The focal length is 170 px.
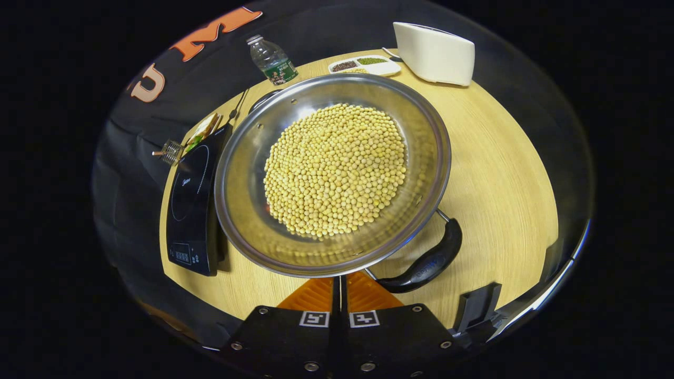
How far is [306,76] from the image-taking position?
31.3 cm

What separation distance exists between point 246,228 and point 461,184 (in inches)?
9.95

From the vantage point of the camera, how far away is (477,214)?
14.3 cm

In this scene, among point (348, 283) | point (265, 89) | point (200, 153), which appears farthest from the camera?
point (265, 89)

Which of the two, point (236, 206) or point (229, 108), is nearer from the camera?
point (236, 206)

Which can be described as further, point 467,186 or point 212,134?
point 212,134

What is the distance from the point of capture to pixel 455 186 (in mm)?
162

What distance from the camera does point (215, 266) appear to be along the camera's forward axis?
18.8 cm

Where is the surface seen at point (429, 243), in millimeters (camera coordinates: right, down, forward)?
(97, 61, 153)

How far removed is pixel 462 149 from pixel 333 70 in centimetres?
34.4

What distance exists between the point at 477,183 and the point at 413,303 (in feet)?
0.57

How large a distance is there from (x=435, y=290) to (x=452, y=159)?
177 mm

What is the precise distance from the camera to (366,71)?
10.44 inches

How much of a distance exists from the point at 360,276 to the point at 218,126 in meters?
0.57

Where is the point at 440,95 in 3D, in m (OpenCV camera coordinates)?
(0.177, -0.192, 0.203)

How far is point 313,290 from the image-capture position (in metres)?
0.10

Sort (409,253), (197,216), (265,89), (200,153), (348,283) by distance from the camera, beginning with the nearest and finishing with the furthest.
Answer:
(348,283) < (409,253) < (197,216) < (200,153) < (265,89)

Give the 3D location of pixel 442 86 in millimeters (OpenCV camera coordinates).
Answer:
(198, -232, 210)

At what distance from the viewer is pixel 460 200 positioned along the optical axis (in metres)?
0.15

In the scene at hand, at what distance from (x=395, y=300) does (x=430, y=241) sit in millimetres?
100

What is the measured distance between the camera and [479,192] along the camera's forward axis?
0.489 ft

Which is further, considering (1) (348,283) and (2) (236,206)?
(2) (236,206)

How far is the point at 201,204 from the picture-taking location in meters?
0.22
